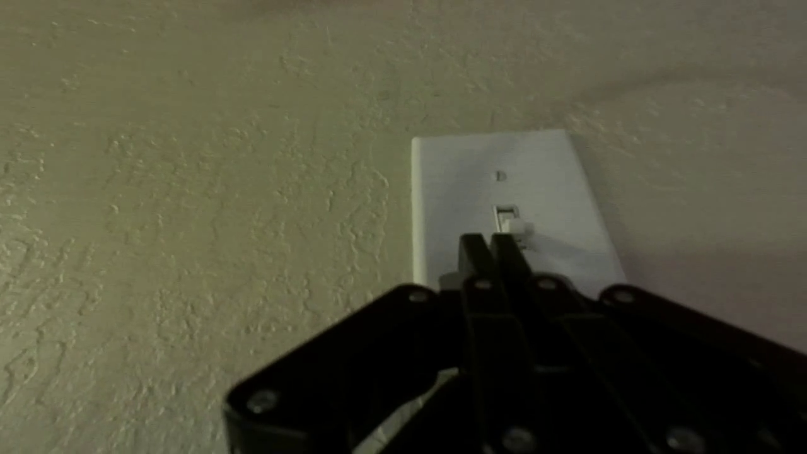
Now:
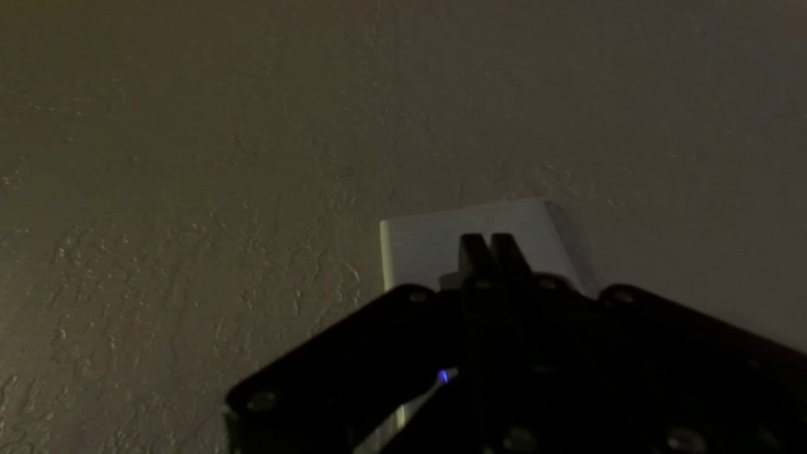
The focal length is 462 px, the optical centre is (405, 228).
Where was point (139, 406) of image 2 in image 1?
[183, 270]
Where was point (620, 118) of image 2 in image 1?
[654, 68]
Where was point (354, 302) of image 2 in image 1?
[382, 204]
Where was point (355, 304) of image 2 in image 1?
[384, 205]
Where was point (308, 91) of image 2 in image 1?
[352, 24]
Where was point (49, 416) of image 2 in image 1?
[103, 272]
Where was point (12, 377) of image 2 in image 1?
[72, 239]
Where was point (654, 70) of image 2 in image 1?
[694, 27]
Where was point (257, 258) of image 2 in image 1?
[295, 162]
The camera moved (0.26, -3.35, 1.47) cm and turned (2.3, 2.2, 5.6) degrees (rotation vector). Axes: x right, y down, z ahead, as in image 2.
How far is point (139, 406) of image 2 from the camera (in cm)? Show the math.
Same point in image 1: (183, 270)
Lens distortion: small
With the camera's turn undone = (183, 270) rotated by (-2.3, -2.2, -5.6) degrees = (166, 313)
Shift in y = 313 − 406 = -93 px
Pixels from centre = 313 − 228 = 85 px
Depth = (focal length × move down − pixels from centre × move ahead) / shift = (462 × (-3.35) − 85 × 1.47) / (-93) = (-1547.7 − 124.95) / (-93) = -1672.65 / (-93) = 18.0 cm
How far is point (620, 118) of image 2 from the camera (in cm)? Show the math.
Same point in image 1: (654, 68)
Lens distortion: small
With the camera's turn undone = (654, 68) rotated by (-2.3, -2.2, -5.6) degrees = (613, 69)
Shift in y = 69 − 118 = -49 px
Pixels from centre = 69 − 228 = -159 px
Depth = (focal length × move down − pixels from centre × move ahead) / shift = (462 × (-3.35) − (-159) × 1.47) / (-49) = (-1547.7 − (-233.73)) / (-49) = -1313.97 / (-49) = 26.8 cm
